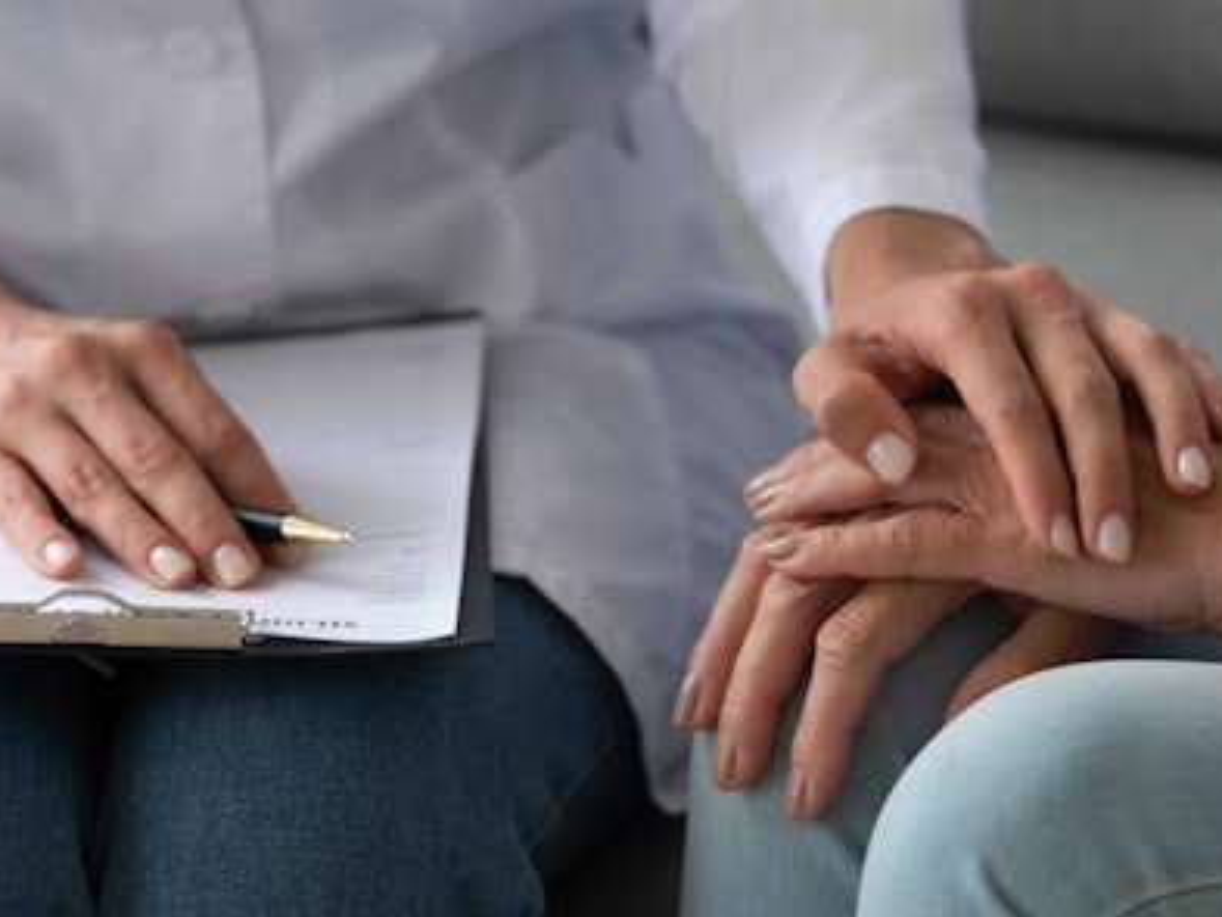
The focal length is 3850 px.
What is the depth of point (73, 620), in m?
1.139
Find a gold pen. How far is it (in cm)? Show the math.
Pixel: (287, 526)
Endpoints: (231, 511), (356, 539)
Apparent size = sqrt((356 - 231)^2 + (539 - 511)^2) = 128 px
Physical size ≈ 4.0 cm
Depth = focal length * physical size / apparent size = 3850 * 4.0 / 128 = 120.3 cm
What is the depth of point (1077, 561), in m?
1.170
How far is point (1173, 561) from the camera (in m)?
1.159
